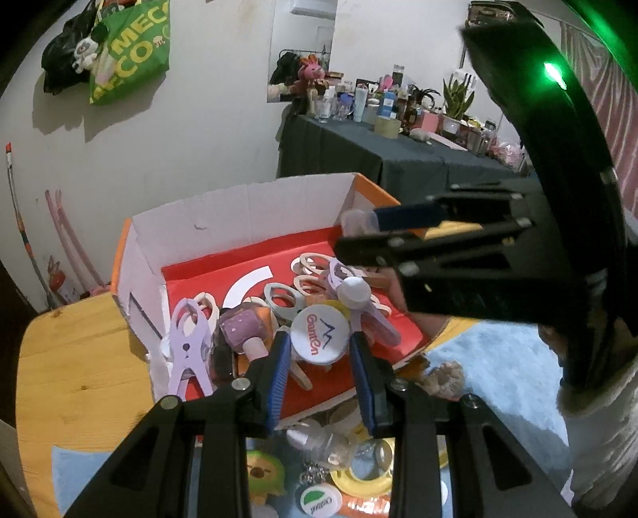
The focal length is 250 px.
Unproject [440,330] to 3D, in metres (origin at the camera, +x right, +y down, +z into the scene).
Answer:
(0.122, 0.054, 0.222)

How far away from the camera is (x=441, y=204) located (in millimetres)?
140

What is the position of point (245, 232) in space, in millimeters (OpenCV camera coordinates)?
(-89, -53, 282)

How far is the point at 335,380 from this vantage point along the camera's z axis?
0.700 ft

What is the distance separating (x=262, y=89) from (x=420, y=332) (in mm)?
1099

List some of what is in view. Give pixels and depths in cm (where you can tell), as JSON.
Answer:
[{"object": "yellow tape roll", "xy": [365, 474], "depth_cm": 15.3}, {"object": "dark-clothed table", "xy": [379, 155], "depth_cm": 57.0}, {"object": "blue mat", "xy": [491, 359], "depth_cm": 23.9}, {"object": "green-and-white lid", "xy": [319, 500]}, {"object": "small bottle", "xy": [319, 440], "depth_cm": 15.4}, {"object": "open cardboard box", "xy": [239, 215], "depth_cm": 26.4}]

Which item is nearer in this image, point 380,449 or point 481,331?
point 380,449

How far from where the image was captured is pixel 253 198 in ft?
0.84

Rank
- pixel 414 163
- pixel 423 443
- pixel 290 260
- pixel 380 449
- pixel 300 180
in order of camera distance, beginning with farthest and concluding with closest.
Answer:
1. pixel 414 163
2. pixel 290 260
3. pixel 300 180
4. pixel 380 449
5. pixel 423 443

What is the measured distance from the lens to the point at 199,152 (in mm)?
887

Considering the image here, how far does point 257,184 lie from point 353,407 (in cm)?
24.0

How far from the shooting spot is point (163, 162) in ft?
2.69

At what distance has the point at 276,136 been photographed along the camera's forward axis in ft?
3.33

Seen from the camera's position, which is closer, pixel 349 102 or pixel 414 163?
pixel 414 163

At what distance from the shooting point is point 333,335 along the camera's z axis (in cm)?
12.0

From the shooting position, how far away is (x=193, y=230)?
0.24 metres

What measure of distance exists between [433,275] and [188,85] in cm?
110.1

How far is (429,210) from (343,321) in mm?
90
